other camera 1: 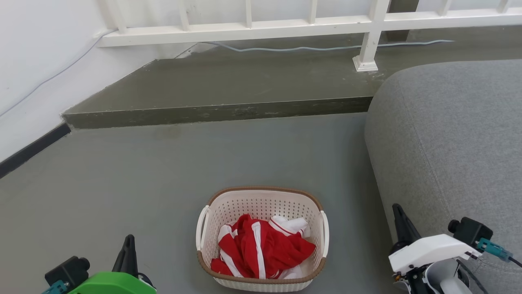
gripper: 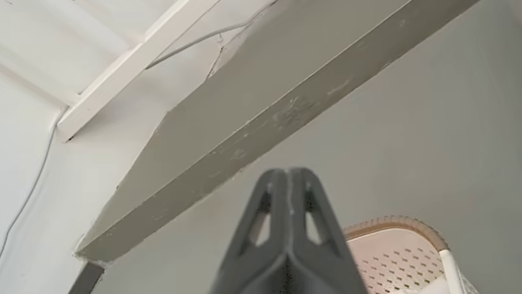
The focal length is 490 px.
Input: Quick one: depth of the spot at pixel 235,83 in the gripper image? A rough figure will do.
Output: 95 cm
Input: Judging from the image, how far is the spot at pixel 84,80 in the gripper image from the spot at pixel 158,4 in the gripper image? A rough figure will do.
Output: 23 cm
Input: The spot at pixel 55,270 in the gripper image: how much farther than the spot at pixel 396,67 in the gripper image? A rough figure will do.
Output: 27 cm
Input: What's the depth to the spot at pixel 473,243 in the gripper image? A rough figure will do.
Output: 51 cm
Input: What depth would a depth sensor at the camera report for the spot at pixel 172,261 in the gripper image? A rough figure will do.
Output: 91 cm
